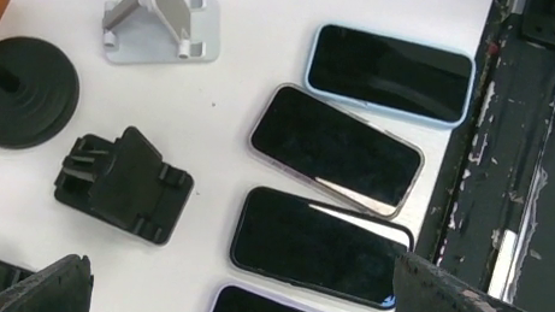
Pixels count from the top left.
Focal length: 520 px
Which way should the phone stand at pixel (119, 184) slide to reach the nearer side edge of the photo, right or left?
Answer: left
For a narrow frame that holds only half the photo, right or left, which half should go in so the phone stand at pixel (119, 184) is included?
Answer: left
